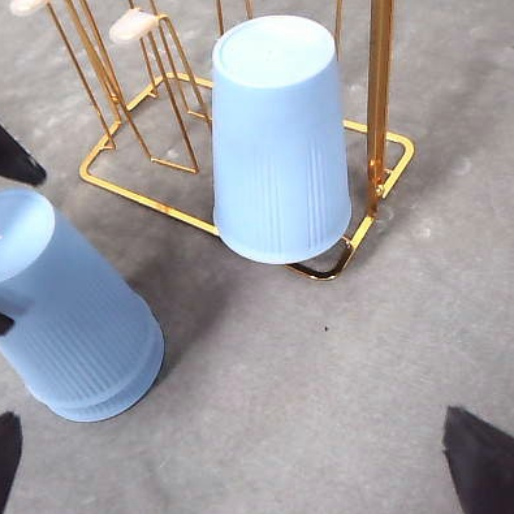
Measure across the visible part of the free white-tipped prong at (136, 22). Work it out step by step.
Real size ~ 2.6 cm
Endpoints: (111, 38), (152, 13)
Size in the image = sqrt((152 - 111)**2 + (38 - 13)**2) = 48 px
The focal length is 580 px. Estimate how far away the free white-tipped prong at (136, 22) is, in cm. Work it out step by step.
Distance from the camera = focal length * real size / size in the image = 580 * 2.6 / 48 = 31.4 cm
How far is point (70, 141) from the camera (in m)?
0.485
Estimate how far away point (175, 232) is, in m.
0.412
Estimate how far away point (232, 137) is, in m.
0.280
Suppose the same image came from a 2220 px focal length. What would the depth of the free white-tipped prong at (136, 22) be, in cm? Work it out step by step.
Distance from the camera = focal length * real size / size in the image = 2220 * 2.6 / 48 = 120.2 cm
